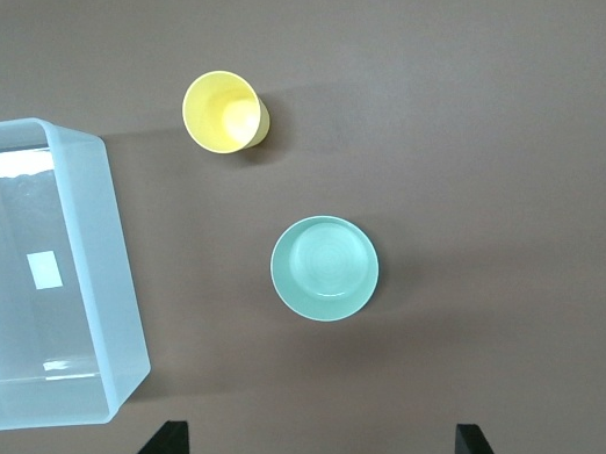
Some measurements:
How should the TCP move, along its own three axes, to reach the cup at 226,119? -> left by 135 mm / up by 193 mm / forward by 367 mm
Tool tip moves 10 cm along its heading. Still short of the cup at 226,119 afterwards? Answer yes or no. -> yes
